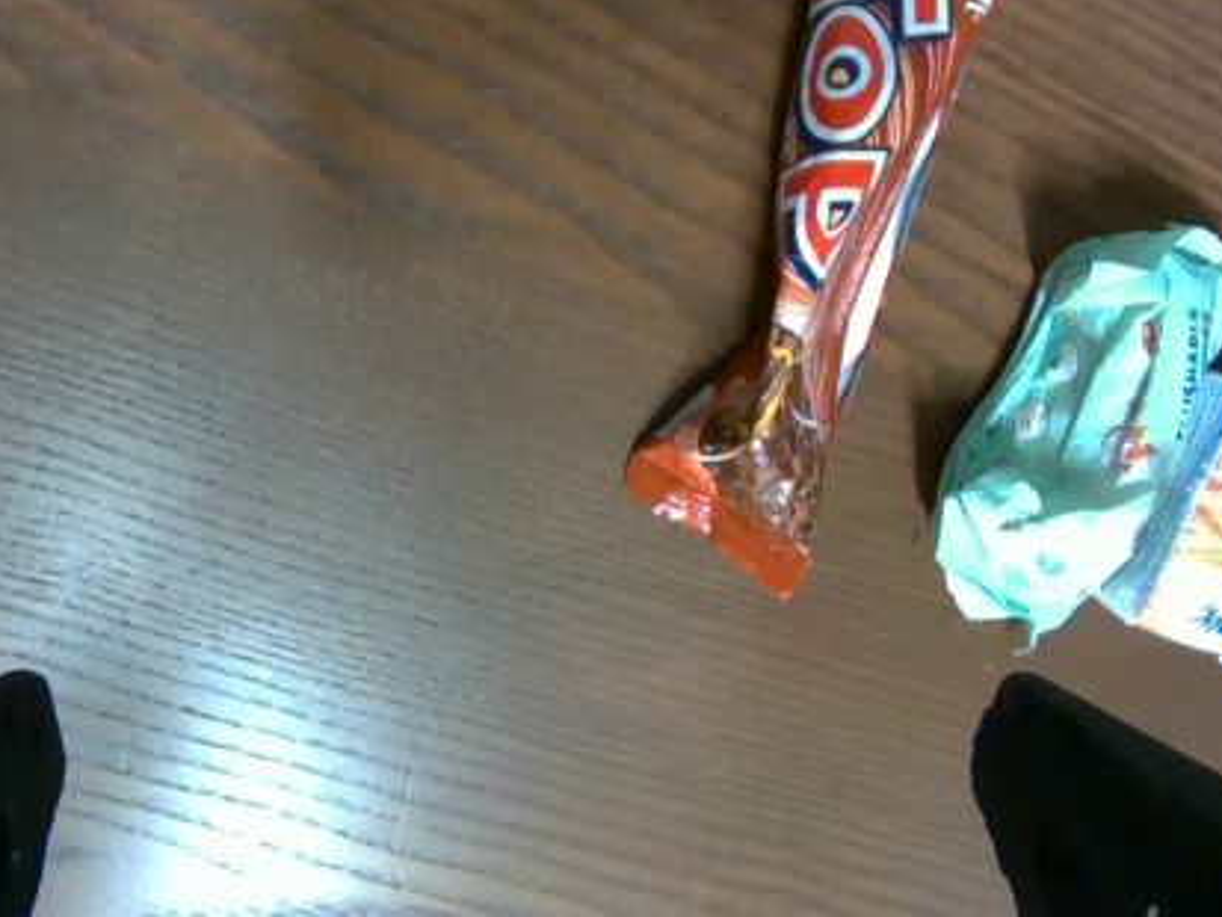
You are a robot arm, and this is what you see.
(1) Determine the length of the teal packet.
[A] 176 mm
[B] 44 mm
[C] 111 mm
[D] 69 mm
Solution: C
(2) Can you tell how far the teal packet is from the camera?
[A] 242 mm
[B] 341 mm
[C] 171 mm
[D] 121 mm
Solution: A
